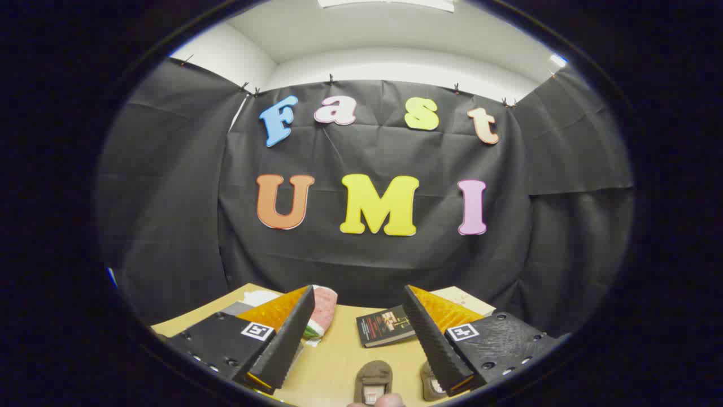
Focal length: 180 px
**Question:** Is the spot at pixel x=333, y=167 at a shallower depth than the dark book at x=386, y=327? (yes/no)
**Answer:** No

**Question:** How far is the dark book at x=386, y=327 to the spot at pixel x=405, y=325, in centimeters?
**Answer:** 6.3 cm

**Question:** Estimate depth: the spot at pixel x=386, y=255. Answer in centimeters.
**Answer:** 80.8 cm

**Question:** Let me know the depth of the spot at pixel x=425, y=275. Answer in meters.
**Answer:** 0.790 m

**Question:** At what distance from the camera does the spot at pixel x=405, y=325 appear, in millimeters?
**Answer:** 441 mm

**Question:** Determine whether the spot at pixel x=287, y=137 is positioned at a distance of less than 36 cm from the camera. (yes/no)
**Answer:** No

